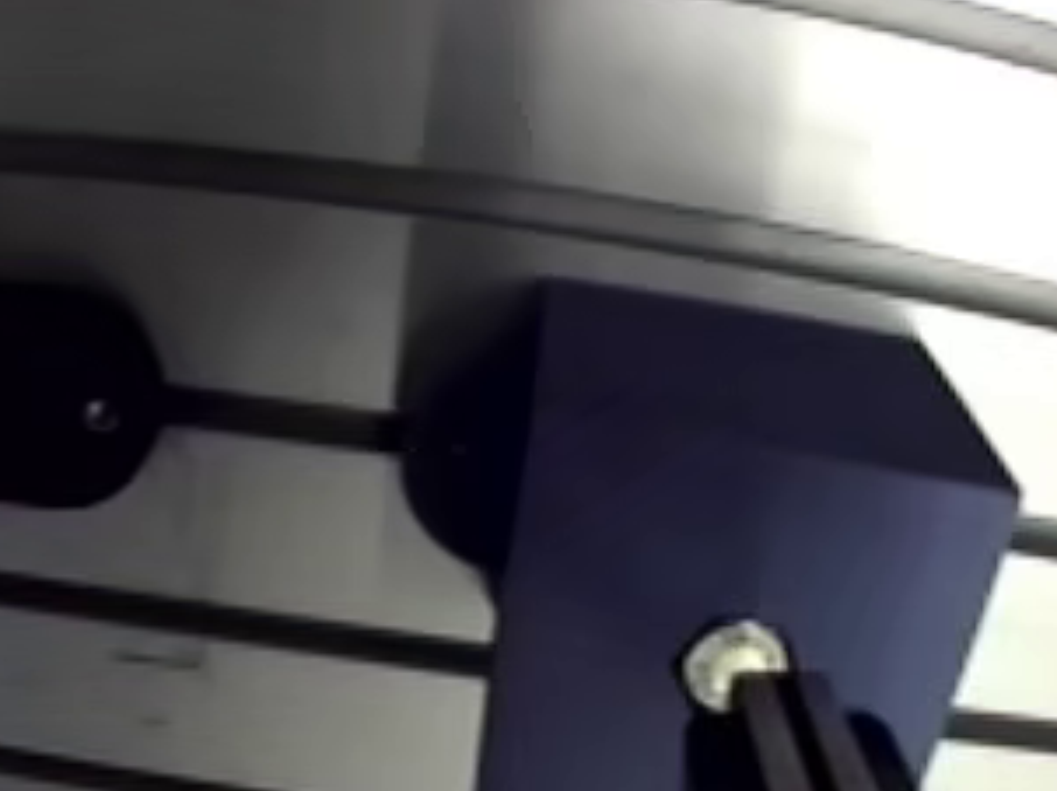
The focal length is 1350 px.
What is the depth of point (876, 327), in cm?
25.1
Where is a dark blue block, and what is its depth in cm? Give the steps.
Location: (768, 481)
Edge pixels: (508, 549), (980, 605)
Size in the image = √((980 - 508)² + (605 - 549)²) = 475 px
Real size ≈ 7.4 cm
Depth = focal length · real size / size in the image = 1350 · 7.4 / 475 = 21.0 cm
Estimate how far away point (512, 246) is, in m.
0.247
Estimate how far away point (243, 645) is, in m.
0.294
